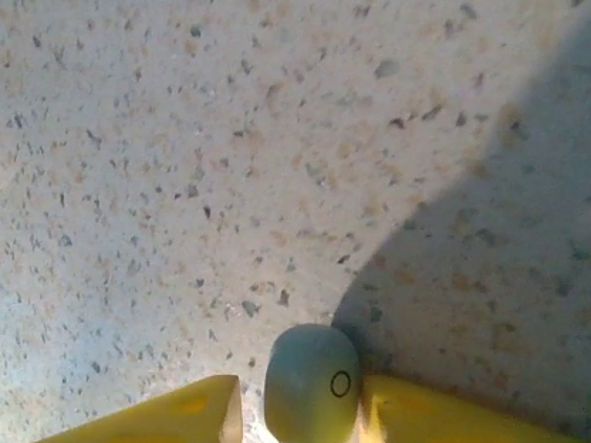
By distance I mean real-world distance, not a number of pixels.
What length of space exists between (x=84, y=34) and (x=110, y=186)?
3.6cm

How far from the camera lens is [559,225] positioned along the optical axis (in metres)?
0.070

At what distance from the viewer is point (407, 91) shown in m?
0.080

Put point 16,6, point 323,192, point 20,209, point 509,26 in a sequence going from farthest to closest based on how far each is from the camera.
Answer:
point 20,209 > point 16,6 > point 323,192 > point 509,26

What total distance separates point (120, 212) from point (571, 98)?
103mm

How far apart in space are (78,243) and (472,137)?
11.3 centimetres

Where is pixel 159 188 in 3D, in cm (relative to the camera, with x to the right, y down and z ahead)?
(-3.0, -0.7, 12.2)

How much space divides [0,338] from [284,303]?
0.478 feet

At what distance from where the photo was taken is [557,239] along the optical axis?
7.1cm

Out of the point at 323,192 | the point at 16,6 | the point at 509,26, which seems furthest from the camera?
the point at 16,6

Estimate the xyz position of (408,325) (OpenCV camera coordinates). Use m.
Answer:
(0.018, 0.016, 0.088)

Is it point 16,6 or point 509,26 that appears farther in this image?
point 16,6

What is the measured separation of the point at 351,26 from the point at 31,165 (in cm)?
11.4

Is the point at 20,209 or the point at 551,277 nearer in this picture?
the point at 551,277

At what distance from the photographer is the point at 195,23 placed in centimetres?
10.4

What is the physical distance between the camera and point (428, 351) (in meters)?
0.087

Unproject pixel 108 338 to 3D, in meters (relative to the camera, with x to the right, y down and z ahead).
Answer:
(-0.050, 0.031, 0.150)

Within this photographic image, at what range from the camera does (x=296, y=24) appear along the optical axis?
0.294ft

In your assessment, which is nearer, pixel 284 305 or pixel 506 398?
pixel 506 398

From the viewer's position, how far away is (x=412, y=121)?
8.0cm

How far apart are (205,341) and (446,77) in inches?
3.04

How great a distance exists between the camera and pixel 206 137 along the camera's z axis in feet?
0.357

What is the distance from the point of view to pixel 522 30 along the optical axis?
0.068 m
